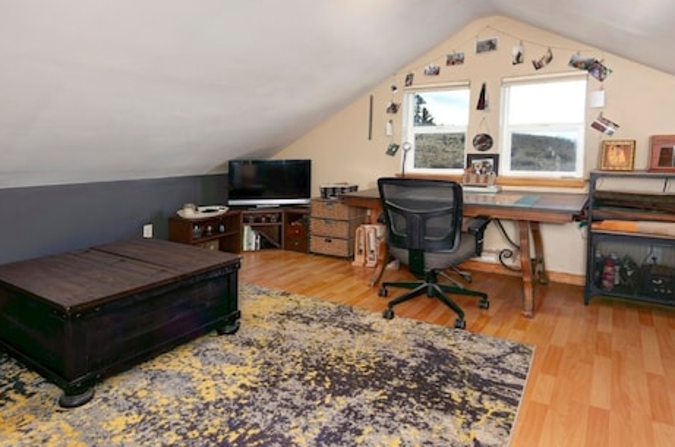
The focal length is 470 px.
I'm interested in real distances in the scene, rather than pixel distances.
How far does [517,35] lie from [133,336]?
11.8 ft

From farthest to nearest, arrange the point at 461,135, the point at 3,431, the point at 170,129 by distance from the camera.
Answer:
1. the point at 461,135
2. the point at 170,129
3. the point at 3,431

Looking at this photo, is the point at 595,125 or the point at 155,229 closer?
the point at 595,125

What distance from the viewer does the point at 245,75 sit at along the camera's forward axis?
10.7ft

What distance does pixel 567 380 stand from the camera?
7.28ft

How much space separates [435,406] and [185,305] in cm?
134

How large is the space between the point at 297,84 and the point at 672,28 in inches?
96.5

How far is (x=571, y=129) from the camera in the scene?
3826 millimetres

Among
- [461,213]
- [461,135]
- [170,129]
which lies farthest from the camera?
[461,135]

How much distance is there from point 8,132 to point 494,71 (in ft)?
11.6

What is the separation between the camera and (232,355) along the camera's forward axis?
2.44 meters

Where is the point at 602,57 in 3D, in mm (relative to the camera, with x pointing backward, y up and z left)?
(-3547, 1235, -1986)

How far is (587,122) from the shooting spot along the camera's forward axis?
12.0 ft

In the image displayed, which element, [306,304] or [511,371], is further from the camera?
[306,304]

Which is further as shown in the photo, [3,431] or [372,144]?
[372,144]

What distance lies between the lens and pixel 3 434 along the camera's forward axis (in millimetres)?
1752

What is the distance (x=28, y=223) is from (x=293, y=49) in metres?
2.38

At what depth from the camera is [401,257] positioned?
10.2 ft

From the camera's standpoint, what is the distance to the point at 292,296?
346 cm

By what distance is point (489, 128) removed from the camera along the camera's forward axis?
13.5ft

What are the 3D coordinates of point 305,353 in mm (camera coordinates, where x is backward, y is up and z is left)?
(-2480, -698, 172)

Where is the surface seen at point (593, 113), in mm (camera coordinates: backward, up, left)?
(-3637, 844, -1979)

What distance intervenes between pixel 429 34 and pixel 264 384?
10.2ft
